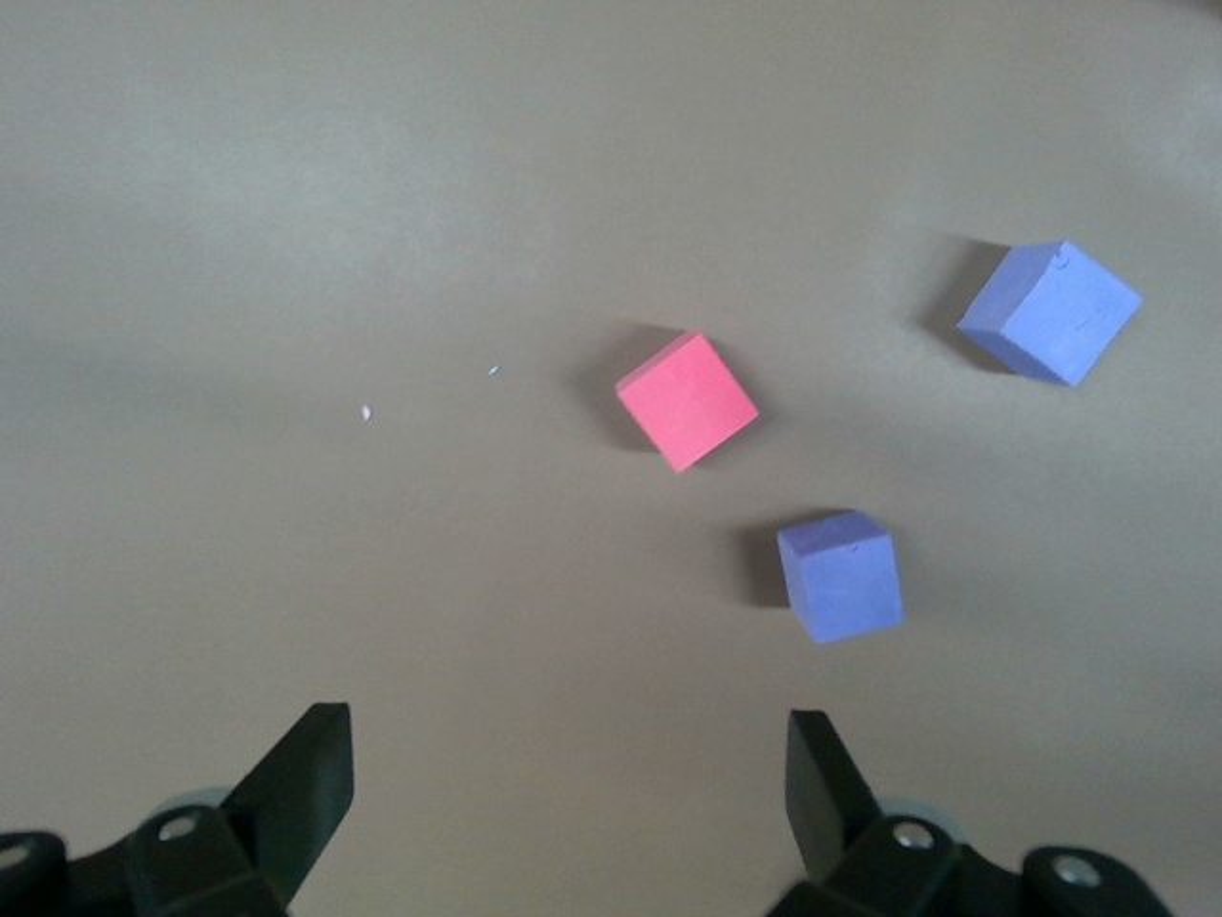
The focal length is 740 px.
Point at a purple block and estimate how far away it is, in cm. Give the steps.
Pixel: (1051, 310)
Opposite edges: (996, 271), (1103, 352)
Size in the image = √((1103 - 996)² + (352 - 271)²) = 134 px
True size ≈ 8.0 cm
Distance from the camera = focal length · true size / size in the image = 740 · 8.0 / 134 = 44.2 cm
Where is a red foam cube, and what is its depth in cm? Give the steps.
Pixel: (684, 400)
Opposite edges: (653, 355), (719, 445)
Size in the image = √((719 - 653)² + (445 - 355)²) = 112 px
True size ≈ 6.5 cm
Distance from the camera = focal length · true size / size in the image = 740 · 6.5 / 112 = 42.9 cm
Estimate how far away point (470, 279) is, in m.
0.474
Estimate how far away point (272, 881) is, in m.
0.124
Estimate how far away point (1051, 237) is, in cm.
47.5
